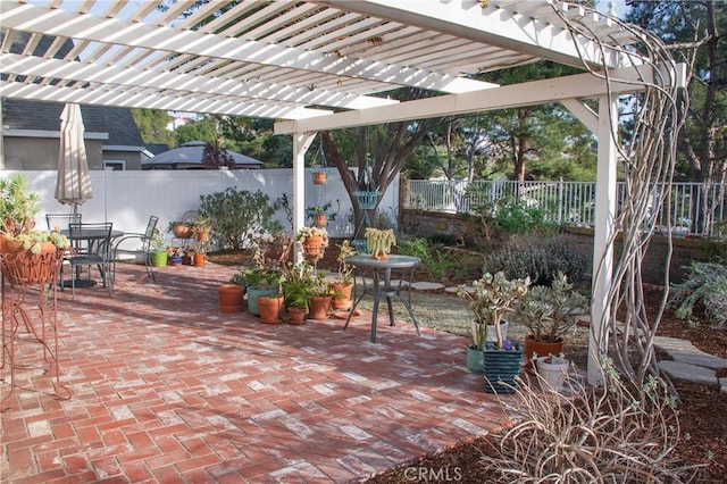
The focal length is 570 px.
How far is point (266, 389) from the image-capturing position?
12.7 ft

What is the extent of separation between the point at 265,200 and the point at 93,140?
4307 mm

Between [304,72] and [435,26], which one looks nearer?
[435,26]

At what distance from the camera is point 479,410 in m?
3.54

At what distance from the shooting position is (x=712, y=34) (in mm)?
9703

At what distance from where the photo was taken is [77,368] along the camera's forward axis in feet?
13.9

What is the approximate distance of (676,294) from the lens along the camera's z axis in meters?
6.26

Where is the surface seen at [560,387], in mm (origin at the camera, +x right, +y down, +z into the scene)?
(1332, 987, 3875)

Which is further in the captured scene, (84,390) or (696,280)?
(696,280)

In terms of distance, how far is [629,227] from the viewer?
11.0ft

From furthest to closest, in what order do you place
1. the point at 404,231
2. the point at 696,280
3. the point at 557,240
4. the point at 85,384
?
the point at 404,231, the point at 557,240, the point at 696,280, the point at 85,384

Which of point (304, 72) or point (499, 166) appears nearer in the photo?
point (304, 72)

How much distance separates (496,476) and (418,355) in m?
2.01

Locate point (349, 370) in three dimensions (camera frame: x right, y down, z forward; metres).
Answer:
(-0.11, 0.96, 4.26)

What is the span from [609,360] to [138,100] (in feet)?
18.4

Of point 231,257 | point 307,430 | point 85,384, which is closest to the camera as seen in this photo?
point 307,430

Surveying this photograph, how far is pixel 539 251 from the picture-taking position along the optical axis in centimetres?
735

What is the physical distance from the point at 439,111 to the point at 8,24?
11.6 feet

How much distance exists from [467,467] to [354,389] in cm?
121

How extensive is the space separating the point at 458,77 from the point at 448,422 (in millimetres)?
3293

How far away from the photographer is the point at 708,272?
19.4 feet

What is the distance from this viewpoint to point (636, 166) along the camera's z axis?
331 centimetres

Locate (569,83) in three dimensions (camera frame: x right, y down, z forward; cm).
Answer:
(149, -114, 413)
